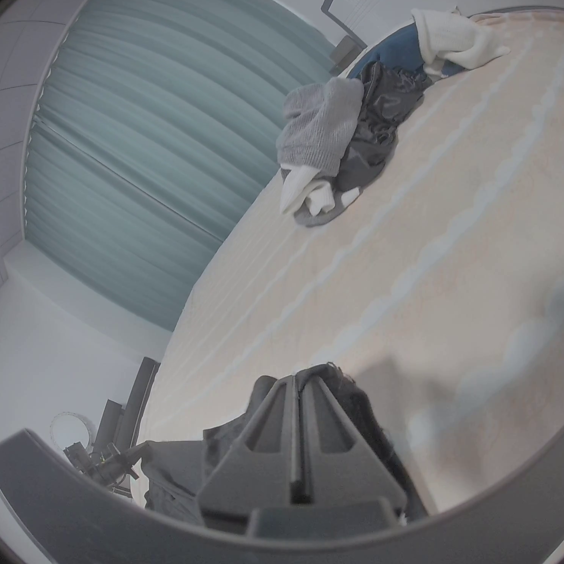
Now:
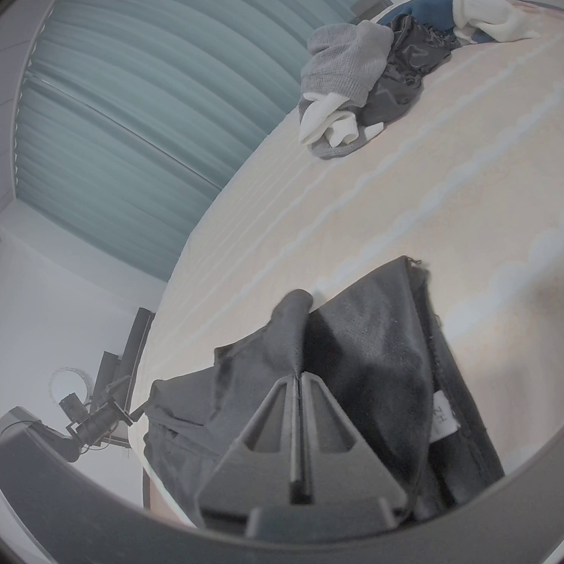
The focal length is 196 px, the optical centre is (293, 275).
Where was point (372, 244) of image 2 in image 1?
[345, 334]
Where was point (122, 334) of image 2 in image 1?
[126, 384]
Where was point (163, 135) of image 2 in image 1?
[165, 191]
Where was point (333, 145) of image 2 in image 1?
[313, 214]
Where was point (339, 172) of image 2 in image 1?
[319, 244]
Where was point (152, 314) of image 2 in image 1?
[157, 364]
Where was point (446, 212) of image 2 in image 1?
[417, 301]
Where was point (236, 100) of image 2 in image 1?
[231, 156]
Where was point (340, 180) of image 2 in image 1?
[320, 253]
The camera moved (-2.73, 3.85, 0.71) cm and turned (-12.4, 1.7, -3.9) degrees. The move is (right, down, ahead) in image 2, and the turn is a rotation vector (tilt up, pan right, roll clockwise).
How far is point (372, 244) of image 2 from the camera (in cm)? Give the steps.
Match in image 1: (345, 334)
Lens distortion: small
Without the rotation = (345, 334) rotated by (12.4, -1.7, 3.9) degrees = (334, 293)
Shift in y = 293 - 244 = 49 px
Pixels from centre = 293 - 275 = 18 px
Depth = (focal length × move down - pixels from centre × move ahead) / shift = (196 × 3.85 - 18 × 0.71) / 49 = (754.6 - 12.78) / 49 = 741.82 / 49 = 15.1 cm
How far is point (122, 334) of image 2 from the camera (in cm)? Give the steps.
Match in image 1: (126, 384)
Lens distortion: too large to triangulate
Depth ≈ 176.2 cm
